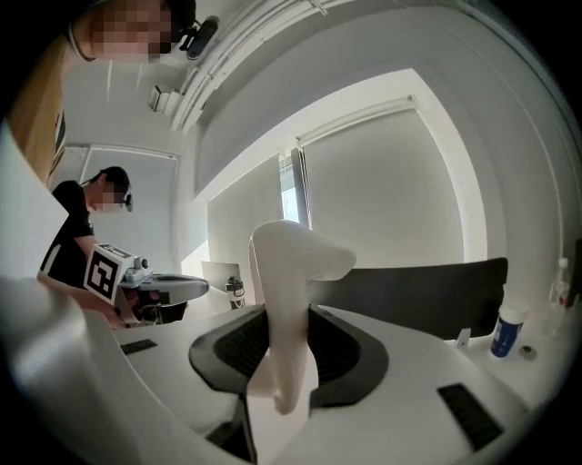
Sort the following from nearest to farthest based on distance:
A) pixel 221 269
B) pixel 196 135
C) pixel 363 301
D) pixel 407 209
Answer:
1. pixel 363 301
2. pixel 407 209
3. pixel 221 269
4. pixel 196 135

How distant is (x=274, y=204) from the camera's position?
0.882m

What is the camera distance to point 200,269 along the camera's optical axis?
1.483 meters

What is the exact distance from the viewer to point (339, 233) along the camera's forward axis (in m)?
0.651

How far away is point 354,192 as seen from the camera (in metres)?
0.604

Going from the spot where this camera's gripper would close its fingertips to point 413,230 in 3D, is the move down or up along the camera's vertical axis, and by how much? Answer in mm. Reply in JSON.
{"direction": "up", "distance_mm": 74}

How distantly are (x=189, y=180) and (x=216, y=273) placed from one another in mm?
1309

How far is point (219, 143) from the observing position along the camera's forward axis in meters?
1.116

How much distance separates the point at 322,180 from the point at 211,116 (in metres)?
2.037

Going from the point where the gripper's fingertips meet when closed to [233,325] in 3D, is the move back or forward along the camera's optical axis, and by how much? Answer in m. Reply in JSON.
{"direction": "back", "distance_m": 0.038}

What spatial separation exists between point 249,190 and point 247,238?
0.386m

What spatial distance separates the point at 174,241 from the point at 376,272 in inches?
71.51

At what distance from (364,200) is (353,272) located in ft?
1.192

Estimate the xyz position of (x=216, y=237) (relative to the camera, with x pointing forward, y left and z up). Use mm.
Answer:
(1410, 810, -23)

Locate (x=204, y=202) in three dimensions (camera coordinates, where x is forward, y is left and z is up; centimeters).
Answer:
(158.7, 111.9, 43.4)

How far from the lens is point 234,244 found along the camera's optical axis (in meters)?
1.182

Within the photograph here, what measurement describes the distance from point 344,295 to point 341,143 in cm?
72.6

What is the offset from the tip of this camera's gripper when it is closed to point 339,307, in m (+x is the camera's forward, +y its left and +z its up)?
(0.315, -0.175, -0.193)

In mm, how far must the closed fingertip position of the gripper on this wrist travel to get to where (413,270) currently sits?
390

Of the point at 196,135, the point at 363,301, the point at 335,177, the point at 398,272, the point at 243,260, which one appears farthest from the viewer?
the point at 196,135

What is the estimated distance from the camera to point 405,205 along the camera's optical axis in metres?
0.472

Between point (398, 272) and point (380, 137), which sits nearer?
point (398, 272)

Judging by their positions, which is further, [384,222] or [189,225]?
[189,225]

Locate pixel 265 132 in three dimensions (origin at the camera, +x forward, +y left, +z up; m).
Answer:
(0.700, 0.145, 0.618)

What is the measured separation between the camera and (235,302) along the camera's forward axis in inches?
23.70

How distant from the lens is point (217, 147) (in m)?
1.137

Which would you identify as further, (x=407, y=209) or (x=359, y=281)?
(x=407, y=209)
